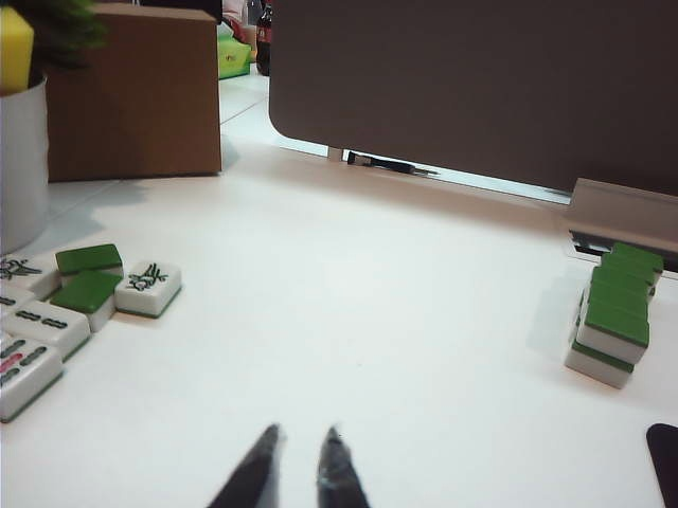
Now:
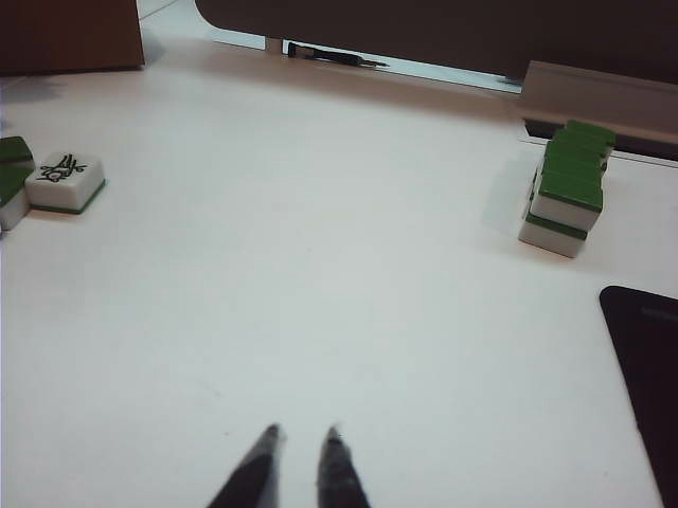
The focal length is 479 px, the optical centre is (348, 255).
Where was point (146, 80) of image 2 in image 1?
[221, 186]
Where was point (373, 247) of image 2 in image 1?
[419, 365]
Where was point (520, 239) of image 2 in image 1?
[566, 365]
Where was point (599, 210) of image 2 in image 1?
[645, 345]
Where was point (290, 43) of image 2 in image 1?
[350, 152]
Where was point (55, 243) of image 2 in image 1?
[134, 347]
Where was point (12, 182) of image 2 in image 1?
[104, 290]
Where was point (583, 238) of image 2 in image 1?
[629, 371]
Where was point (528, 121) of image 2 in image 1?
[575, 233]
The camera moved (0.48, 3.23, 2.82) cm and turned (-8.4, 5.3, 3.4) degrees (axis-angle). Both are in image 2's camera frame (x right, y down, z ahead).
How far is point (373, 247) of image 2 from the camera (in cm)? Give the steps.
Match in image 1: (419, 365)
Lens distortion: small
Without the rotation = (419, 365) rotated by (8.4, -5.3, -3.4) degrees = (377, 289)
Parallax in y = 289 - 247 = 42 px
Pixels from centre = 289 - 255 = 34 px
Depth = (focal length * move down - pixels from centre * move ahead) / parallax = (479 * 3.23 - 34 * 2.82) / 42 = (1547.17 - 95.88) / 42 = 1451.29 / 42 = 34.6 cm
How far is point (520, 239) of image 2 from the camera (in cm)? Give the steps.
Match in image 1: (566, 365)
Lens distortion: small
Without the rotation = (566, 365) rotated by (8.4, -5.3, -3.4) degrees = (514, 279)
Parallax in y = 279 - 239 = 40 px
Pixels from centre = 279 - 255 = 24 px
Depth = (focal length * move down - pixels from centre * move ahead) / parallax = (479 * 3.23 - 24 * 2.82) / 40 = (1547.17 - 67.68) / 40 = 1479.49 / 40 = 37.0 cm
